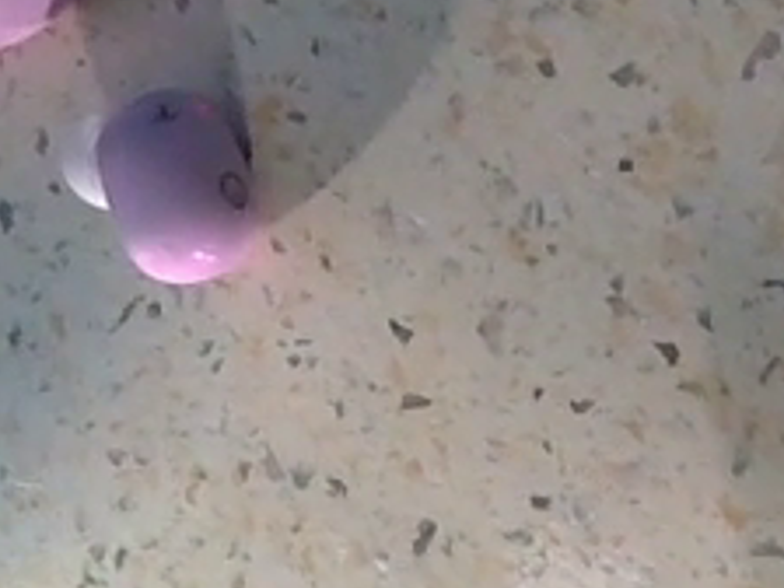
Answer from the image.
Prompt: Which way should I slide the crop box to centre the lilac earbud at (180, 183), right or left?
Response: left

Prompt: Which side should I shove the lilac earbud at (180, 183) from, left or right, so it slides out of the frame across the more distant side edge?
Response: left

